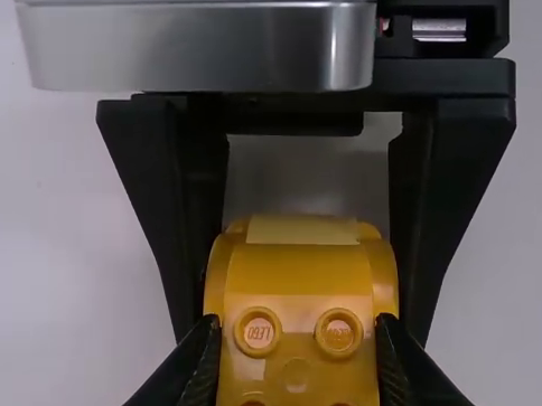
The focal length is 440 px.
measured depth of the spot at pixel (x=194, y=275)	12.2 cm.
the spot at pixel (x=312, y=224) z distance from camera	11.2 cm.
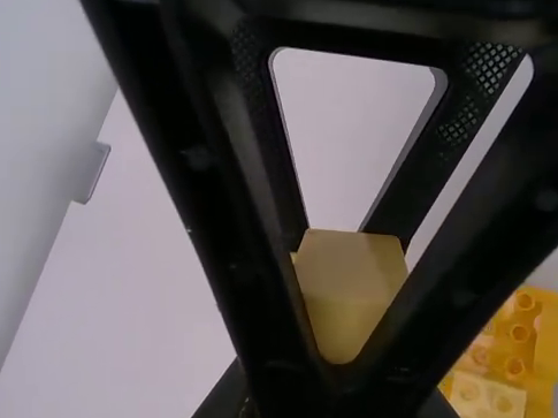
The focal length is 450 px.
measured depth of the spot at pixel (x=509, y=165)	4.6 cm.
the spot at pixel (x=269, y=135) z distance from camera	9.1 cm.
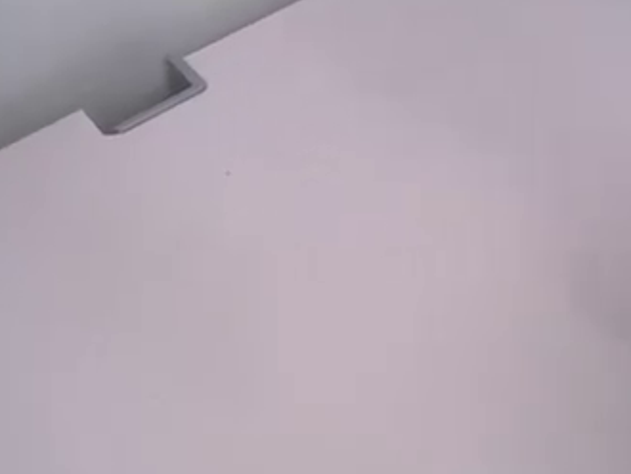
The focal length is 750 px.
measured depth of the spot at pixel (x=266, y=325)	35.2 cm.
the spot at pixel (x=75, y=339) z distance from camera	35.3 cm.
